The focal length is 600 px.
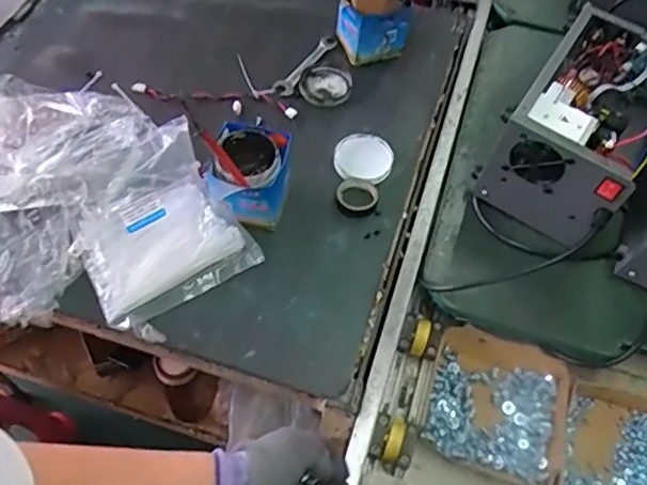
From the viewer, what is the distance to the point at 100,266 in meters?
0.76

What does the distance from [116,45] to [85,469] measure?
2.575 feet

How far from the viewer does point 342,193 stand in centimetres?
85.7

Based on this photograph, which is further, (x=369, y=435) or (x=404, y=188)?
(x=404, y=188)

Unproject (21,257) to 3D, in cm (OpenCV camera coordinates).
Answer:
(-38.4, 2.0, 76.1)

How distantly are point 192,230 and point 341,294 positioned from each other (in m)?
0.21

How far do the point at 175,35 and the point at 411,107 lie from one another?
0.43 m

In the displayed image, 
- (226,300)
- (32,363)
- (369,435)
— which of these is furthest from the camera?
(32,363)

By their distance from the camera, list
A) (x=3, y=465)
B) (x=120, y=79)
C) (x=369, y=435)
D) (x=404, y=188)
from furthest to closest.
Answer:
(x=120, y=79), (x=404, y=188), (x=369, y=435), (x=3, y=465)

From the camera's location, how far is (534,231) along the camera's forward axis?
0.83 metres

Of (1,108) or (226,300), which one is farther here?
(1,108)

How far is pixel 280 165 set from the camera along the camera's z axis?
0.76m

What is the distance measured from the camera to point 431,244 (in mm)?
822

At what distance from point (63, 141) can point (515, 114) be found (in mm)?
593

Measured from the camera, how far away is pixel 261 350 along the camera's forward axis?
0.74 metres

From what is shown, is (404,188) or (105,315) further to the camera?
(404,188)

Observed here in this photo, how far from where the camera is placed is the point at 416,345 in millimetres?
772

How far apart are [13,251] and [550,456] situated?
0.71 meters

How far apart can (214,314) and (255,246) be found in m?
0.11

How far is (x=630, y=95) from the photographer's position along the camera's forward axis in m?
0.88

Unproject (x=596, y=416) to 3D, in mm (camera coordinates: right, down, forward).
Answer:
(352, 224, 770)

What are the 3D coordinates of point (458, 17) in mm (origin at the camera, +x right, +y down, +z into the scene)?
(252, -420, 1116)

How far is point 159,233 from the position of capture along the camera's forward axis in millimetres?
780
